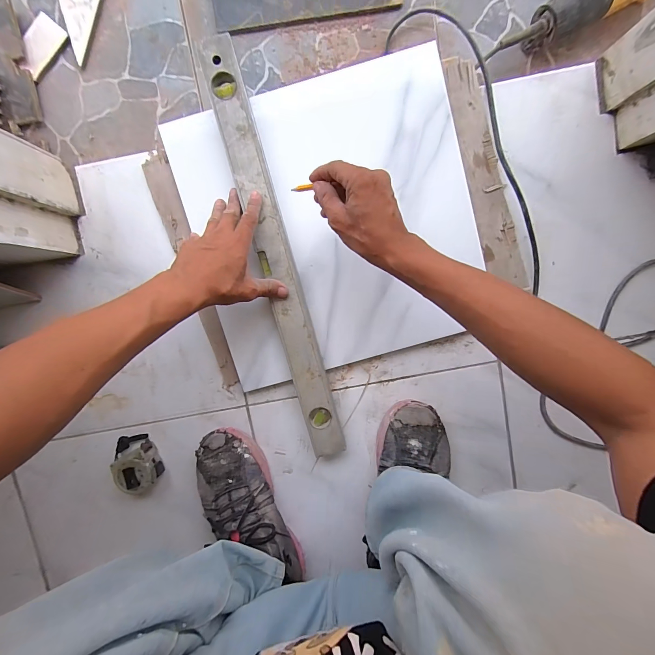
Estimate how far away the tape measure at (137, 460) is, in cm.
49.4
